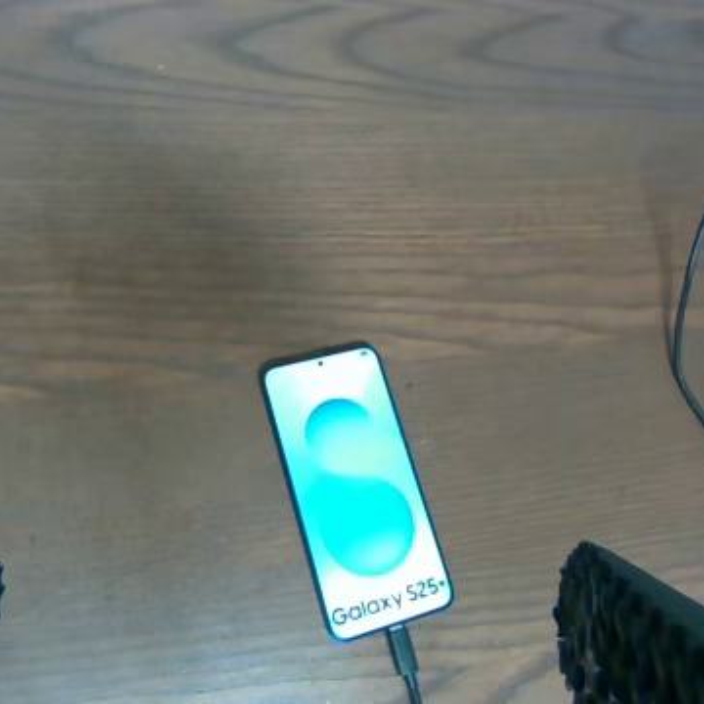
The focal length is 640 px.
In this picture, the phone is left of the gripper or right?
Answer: Right.
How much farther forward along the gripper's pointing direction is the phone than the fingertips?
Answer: 21.1 cm.
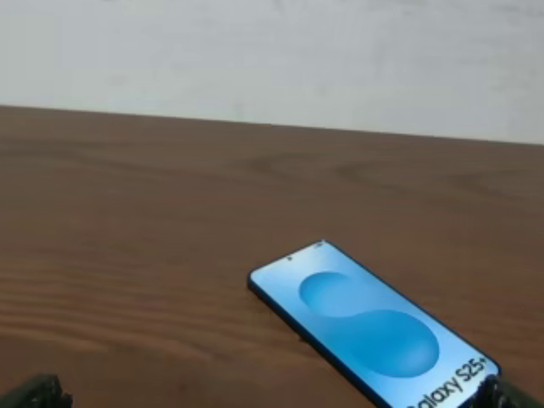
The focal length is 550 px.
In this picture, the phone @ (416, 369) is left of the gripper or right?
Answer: Right.
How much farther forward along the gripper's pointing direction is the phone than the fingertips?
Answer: 17.0 cm.
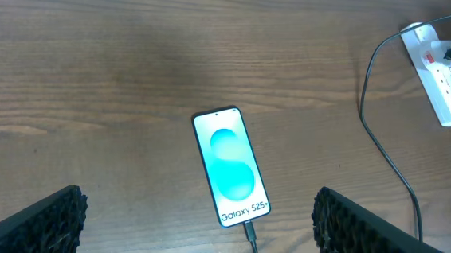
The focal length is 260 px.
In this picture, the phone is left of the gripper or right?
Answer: Right.
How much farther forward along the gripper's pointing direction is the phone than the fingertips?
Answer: 21.1 cm.
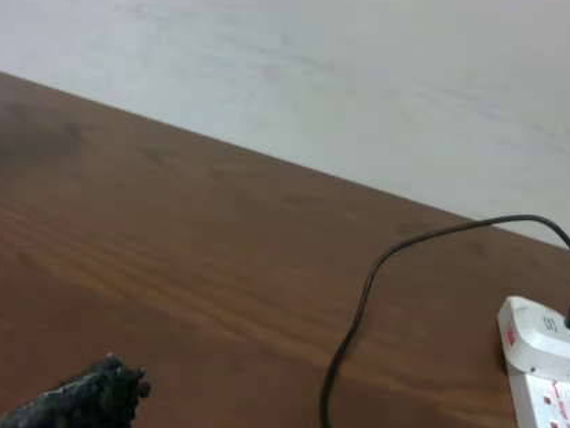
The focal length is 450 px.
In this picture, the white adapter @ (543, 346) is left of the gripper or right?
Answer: Right.
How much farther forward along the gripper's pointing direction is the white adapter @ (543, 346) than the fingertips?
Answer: 18.2 cm.
